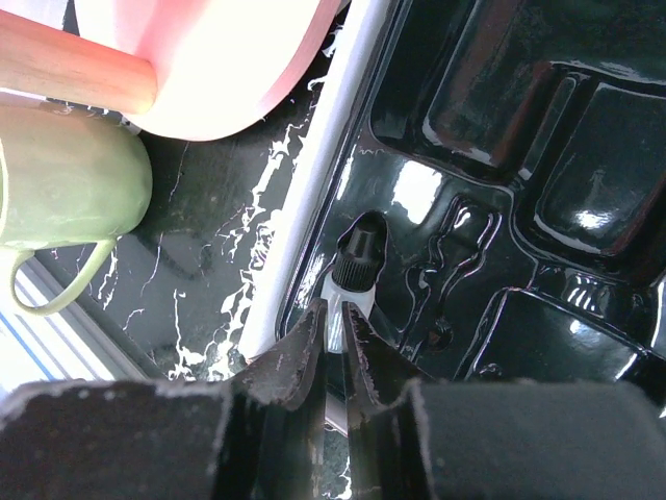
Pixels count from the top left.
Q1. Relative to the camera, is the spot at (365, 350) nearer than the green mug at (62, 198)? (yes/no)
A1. Yes

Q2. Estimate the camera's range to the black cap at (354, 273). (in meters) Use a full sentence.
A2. The estimated depth of the black cap at (354, 273) from the camera is 0.147 m.

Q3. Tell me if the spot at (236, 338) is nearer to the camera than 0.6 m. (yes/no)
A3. Yes

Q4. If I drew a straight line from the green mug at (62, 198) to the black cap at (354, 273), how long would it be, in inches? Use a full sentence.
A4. The vector from the green mug at (62, 198) to the black cap at (354, 273) has a length of 7.0 in.

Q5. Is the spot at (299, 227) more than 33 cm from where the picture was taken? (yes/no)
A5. No

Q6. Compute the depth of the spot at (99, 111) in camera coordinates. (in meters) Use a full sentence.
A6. In this image, the depth of the spot at (99, 111) is roughly 0.284 m.

